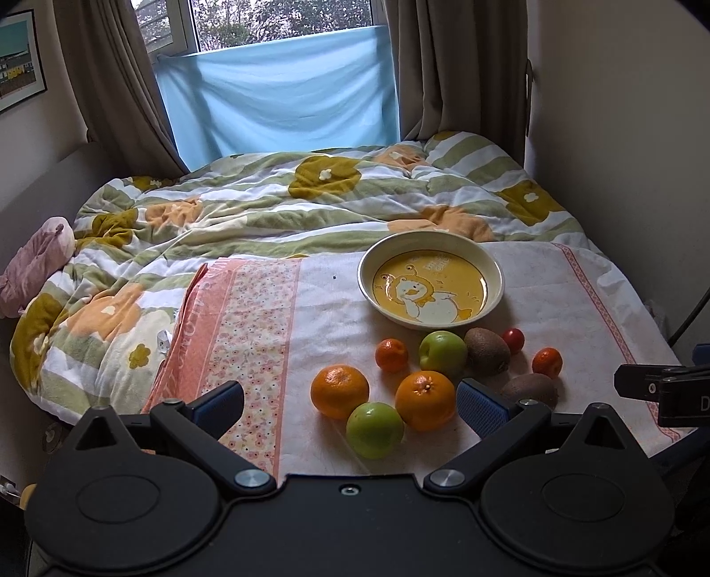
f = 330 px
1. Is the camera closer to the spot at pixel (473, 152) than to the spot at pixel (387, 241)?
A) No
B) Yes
A)
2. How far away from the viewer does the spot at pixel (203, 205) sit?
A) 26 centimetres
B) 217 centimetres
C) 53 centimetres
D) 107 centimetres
D)
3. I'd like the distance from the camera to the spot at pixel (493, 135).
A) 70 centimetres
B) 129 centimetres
B)
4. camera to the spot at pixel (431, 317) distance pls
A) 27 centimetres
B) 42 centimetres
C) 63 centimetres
B)
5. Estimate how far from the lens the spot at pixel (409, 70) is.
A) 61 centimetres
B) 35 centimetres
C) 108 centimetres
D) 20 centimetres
C)
